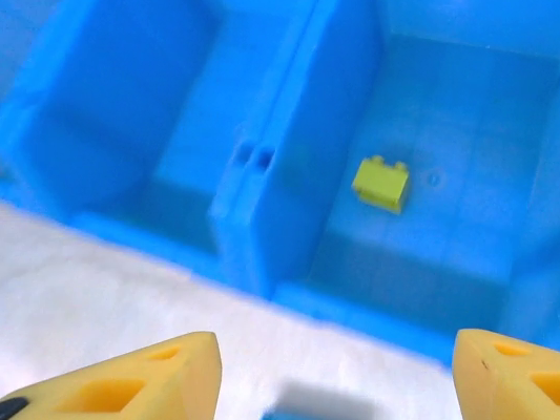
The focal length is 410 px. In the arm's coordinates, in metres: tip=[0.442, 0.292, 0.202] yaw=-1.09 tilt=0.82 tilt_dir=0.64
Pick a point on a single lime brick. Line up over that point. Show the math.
Single lime brick: at (381, 184)
Spot straight below the gripper: (378, 347)
Offset right in the image ~ 0.005 m
Offset up in the image ~ 0.098 m
Image right, in the arm's axes = (cos(yaw), sin(yaw)) = (cos(-1.09), sin(-1.09)) = (0.462, -0.887)
Image up, in the arm's axes = (-sin(yaw), cos(yaw)) = (0.887, 0.462)
Move = offset right * image right + offset up * image up = 0.005 * (0.462, -0.887) + 0.098 * (0.887, 0.462) = (0.089, 0.041) m
Target = tip + move = (0.442, 0.292) + (0.089, 0.041) = (0.531, 0.333) m
Distance to move = sqrt(0.089**2 + 0.041**2) = 0.098 m
Lined up already (within 0.02 m)? 0.098 >= 0.02, so no
